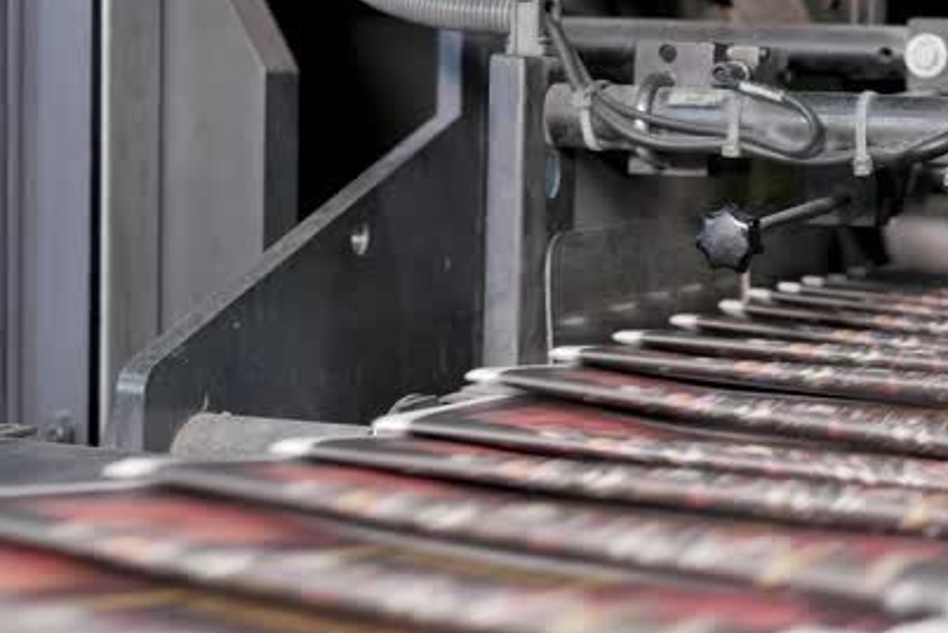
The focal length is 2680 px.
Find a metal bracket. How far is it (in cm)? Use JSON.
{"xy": [673, 76], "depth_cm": 137.9}
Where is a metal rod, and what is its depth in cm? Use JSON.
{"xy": [805, 210], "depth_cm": 142.3}
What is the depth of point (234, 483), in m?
1.03
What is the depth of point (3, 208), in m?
1.45
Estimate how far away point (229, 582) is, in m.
0.95
